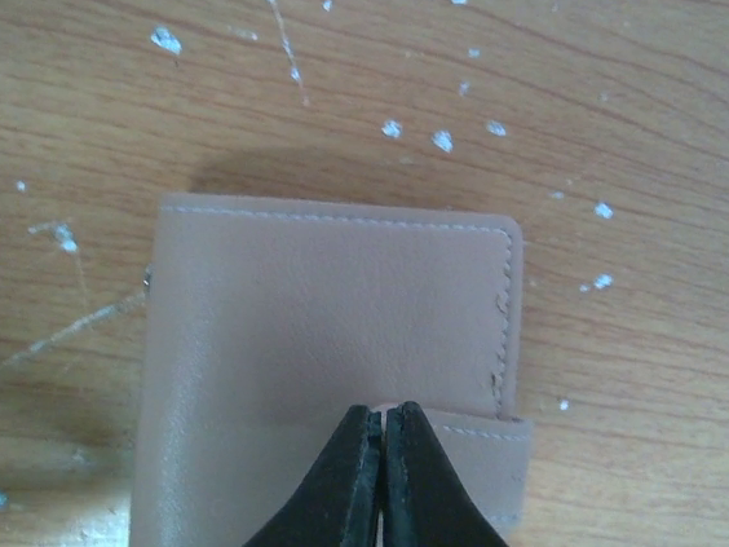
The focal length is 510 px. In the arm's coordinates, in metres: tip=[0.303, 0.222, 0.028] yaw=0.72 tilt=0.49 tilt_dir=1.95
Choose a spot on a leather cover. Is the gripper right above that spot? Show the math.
Leather cover: at (296, 312)
Spot straight below the gripper: (372, 390)
Gap right in the image ≈ -0.016 m
Gap up in the image ≈ 0.021 m
Image right, in the arm's axes = (cos(yaw), sin(yaw)) = (cos(0.72), sin(0.72)) = (0.752, 0.659)
Image up, in the arm's axes = (-sin(yaw), cos(yaw)) = (-0.659, 0.752)
Move = gap right · image right + gap up · image up = -0.016 · (0.752, 0.659) + 0.021 · (-0.659, 0.752) = (-0.026, 0.005) m
Goal = tip + move = (0.303, 0.222) + (-0.026, 0.005) = (0.277, 0.227) m
Length of the move = √((-0.026)² + 0.005²) = 0.026 m
Lined up (within 0.02 m)? 0.026 ≥ 0.02, so no
